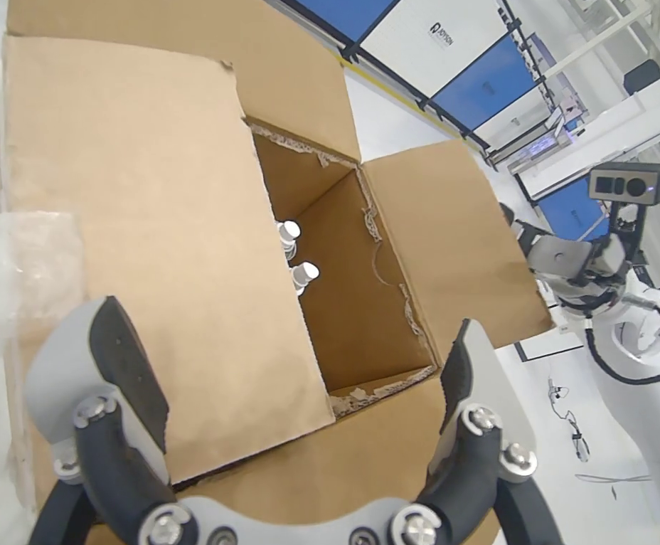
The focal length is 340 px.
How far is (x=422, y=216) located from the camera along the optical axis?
1.230 feet

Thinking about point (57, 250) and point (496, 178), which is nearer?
point (57, 250)

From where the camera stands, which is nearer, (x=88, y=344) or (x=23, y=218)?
(x=88, y=344)

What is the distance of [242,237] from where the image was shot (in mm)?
197

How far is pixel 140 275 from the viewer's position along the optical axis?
5.99 inches

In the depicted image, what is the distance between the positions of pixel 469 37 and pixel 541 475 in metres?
3.554

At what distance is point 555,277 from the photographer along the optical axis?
14.09 inches

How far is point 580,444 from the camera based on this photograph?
3.042 metres

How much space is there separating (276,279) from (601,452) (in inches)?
179.85

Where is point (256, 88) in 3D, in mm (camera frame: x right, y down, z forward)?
(-60, -149, 280)

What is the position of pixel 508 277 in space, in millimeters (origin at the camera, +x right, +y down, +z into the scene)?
(184, 5, 370)

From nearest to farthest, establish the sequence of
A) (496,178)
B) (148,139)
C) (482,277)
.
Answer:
1. (148,139)
2. (482,277)
3. (496,178)

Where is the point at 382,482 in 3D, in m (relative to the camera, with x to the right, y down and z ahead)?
(0.033, 0.127, 0.196)

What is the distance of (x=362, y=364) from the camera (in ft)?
1.225

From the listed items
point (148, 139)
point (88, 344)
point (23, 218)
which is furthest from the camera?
point (148, 139)

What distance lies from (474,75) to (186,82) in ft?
13.831

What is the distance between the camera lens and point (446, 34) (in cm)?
305.6

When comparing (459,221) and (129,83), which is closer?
(129,83)

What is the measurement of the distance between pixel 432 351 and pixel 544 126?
586.4 centimetres

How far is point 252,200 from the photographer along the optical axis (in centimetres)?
21.2

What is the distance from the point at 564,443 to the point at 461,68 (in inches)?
138.30

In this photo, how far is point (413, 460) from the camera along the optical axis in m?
0.225
